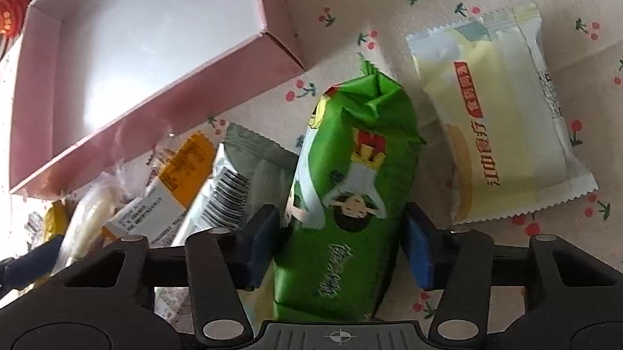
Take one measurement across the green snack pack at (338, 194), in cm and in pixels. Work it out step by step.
Physical size ~ 3.4 cm
Opposite edges: (293, 183), (402, 210)
Apparent size = sqrt((402 - 293)**2 + (210 - 183)**2) = 112 px
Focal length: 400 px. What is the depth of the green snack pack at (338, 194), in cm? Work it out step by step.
Depth = focal length * physical size / apparent size = 400 * 3.4 / 112 = 12.1 cm
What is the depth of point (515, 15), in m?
0.164
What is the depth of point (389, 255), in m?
0.119
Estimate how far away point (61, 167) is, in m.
0.224
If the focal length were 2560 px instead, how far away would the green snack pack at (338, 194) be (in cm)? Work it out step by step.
Depth = focal length * physical size / apparent size = 2560 * 3.4 / 112 = 77.7 cm
